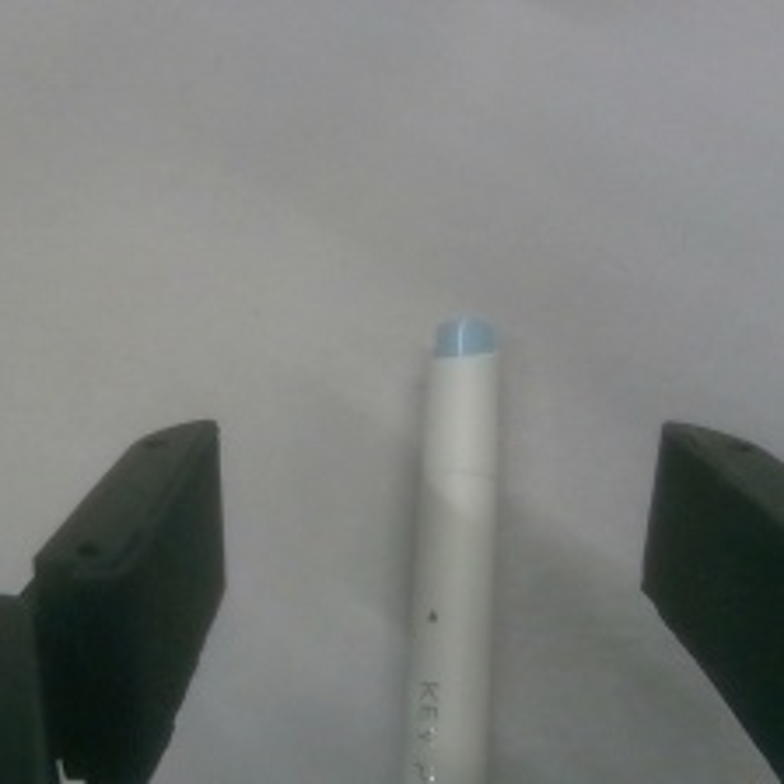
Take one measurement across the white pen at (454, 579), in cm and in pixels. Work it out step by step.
Real span ≈ 1.2 cm
Endpoints: (415, 578), (492, 581)
Span in pixels = √((492 − 415)² + (581 − 578)²) = 77 px
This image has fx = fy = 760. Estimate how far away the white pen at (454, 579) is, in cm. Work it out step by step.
Depth = focal length × real span ÷ span in pixels = 760 × 1.2 ÷ 77 = 11.8 cm
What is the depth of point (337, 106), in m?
0.165
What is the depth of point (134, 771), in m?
0.070
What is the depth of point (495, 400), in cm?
13.2
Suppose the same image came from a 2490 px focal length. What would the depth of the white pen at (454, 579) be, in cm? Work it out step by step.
Depth = focal length × real span ÷ span in pixels = 2490 × 1.2 ÷ 77 = 38.8 cm
